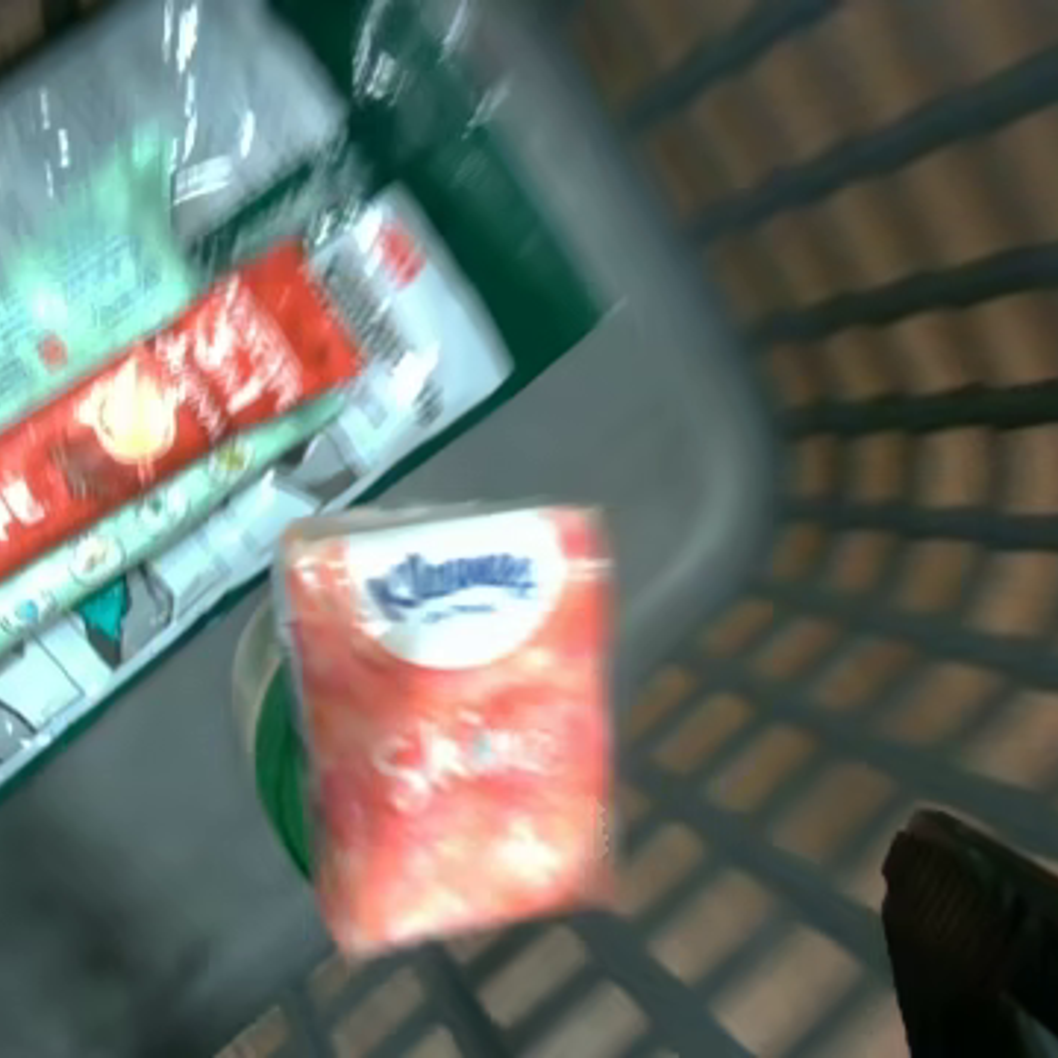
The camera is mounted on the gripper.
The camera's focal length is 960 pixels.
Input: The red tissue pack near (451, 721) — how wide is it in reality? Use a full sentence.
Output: A grasp on the red tissue pack near (451, 721) requires a jaw opening of about 5.5 cm.
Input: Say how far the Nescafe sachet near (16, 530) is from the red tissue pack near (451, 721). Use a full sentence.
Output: From the Nescafe sachet near (16, 530) to the red tissue pack near (451, 721) it is 10.1 cm.
